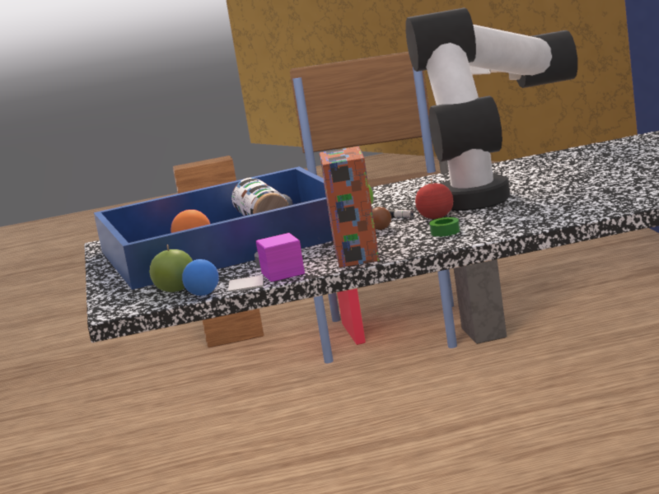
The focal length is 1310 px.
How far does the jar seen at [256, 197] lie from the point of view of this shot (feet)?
7.6 feet.
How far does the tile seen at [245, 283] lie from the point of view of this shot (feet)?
6.8 feet.
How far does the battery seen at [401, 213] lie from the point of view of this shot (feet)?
7.6 feet.
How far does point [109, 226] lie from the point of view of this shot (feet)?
7.5 feet.
